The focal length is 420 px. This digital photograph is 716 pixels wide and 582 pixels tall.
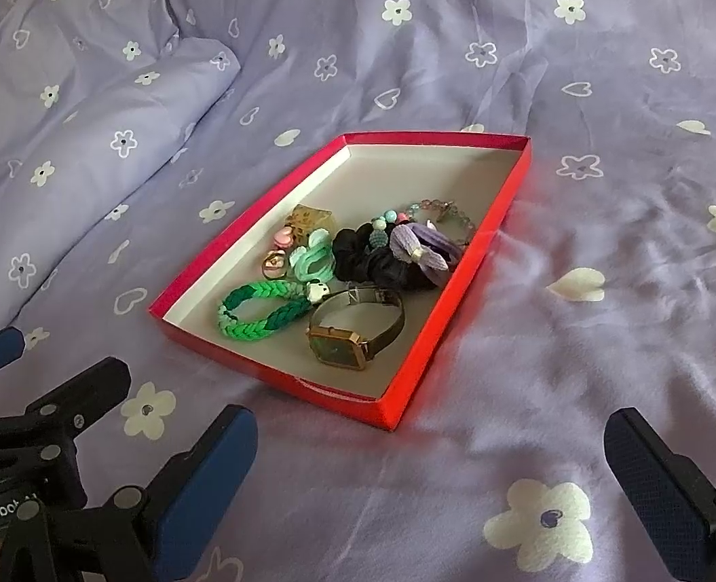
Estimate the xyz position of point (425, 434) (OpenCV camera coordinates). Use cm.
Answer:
(2.9, 6.5, 18.0)

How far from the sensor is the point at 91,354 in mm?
307

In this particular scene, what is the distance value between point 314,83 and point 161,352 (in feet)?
1.547

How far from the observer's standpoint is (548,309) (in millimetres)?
207

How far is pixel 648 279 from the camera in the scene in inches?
8.02

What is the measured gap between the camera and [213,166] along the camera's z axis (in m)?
0.547

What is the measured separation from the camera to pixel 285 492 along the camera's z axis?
17.1 centimetres

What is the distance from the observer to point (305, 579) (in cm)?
13.1

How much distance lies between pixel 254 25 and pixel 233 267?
53.9cm

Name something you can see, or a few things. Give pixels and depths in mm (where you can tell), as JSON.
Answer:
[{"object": "purple bow", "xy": [415, 249], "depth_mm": 250}, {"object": "gold watch", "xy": [354, 332]}, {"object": "green braided bracelet", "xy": [258, 312]}, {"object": "shallow red box", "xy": [454, 295], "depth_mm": 227}, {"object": "black scrunchie", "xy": [362, 253], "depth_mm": 284}]

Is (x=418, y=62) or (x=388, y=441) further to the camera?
(x=418, y=62)

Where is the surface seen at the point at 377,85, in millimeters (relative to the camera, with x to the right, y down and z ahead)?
(19, -280, 525)

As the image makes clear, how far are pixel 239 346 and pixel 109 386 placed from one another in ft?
0.442

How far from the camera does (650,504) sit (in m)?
0.065

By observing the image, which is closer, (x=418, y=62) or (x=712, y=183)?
(x=712, y=183)

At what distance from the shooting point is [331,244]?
31.7cm

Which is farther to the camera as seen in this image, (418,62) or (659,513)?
(418,62)

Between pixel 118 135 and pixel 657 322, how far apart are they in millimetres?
694
